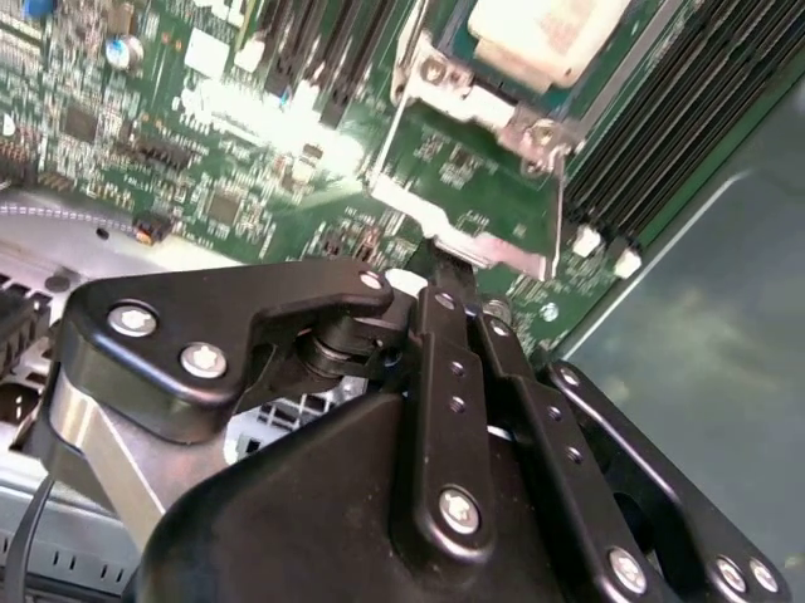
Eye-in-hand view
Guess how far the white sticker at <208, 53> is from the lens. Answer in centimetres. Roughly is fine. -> 17 centimetres
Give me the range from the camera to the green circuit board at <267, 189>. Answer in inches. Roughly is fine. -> 8 inches
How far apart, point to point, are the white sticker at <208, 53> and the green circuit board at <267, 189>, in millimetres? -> 51 millimetres
